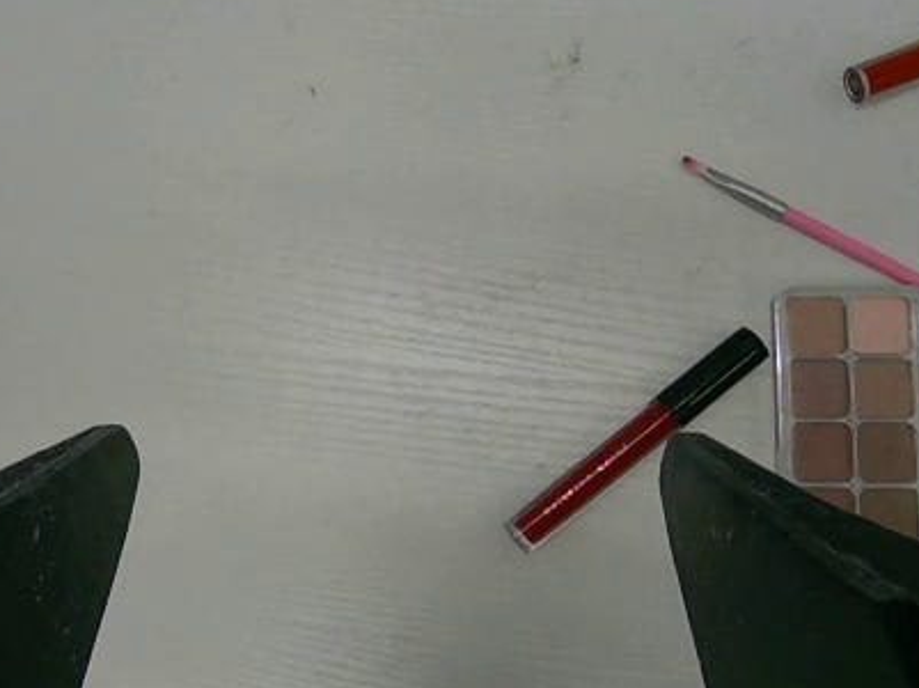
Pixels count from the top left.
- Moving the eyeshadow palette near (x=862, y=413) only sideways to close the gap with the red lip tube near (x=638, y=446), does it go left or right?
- Left
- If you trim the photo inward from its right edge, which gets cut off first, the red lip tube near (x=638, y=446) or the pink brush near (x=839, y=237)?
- The pink brush
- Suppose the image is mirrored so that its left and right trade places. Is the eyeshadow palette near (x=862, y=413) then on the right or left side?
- Left
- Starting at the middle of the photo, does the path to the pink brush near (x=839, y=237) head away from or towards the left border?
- Away from
